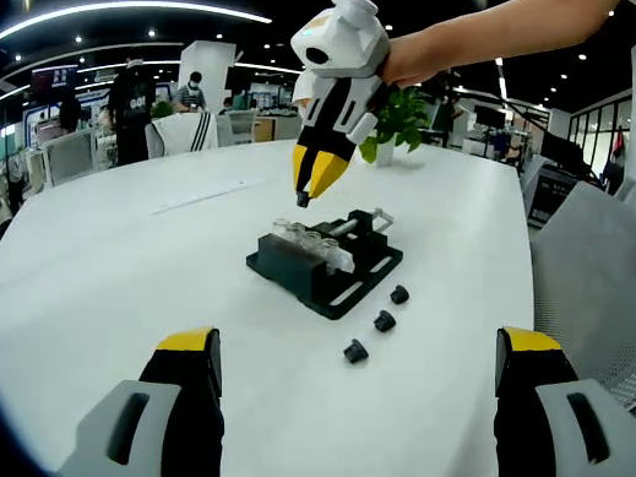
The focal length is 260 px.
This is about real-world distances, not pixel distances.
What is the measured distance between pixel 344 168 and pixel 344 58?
0.107 meters

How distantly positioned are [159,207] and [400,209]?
0.485 m

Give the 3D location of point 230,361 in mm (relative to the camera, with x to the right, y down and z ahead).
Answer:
(-71, 96, 181)

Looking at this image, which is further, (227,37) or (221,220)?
(227,37)

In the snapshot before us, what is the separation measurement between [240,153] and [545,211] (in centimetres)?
294.1

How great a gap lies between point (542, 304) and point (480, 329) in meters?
0.141

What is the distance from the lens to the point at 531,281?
268 millimetres

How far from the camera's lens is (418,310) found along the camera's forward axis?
0.238 meters

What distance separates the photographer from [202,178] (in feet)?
2.064

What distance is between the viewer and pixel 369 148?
0.769m

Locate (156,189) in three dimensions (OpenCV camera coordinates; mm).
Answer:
(-411, -113, 552)

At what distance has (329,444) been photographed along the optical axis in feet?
0.408

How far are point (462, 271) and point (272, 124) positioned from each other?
15.938ft

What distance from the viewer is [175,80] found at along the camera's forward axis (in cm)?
458.6

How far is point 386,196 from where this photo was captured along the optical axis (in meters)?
0.561

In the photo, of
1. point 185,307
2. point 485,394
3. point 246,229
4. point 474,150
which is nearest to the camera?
point 485,394

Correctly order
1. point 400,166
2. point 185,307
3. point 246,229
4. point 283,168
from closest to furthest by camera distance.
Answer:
point 185,307, point 246,229, point 283,168, point 400,166

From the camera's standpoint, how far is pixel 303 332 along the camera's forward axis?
0.214 m

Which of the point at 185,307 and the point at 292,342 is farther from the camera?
the point at 185,307

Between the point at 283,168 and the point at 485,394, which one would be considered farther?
the point at 283,168

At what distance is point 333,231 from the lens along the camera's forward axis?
1.008ft

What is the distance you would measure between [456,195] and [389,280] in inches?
18.10

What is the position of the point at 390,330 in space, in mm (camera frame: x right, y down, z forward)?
(63, 83, 216)
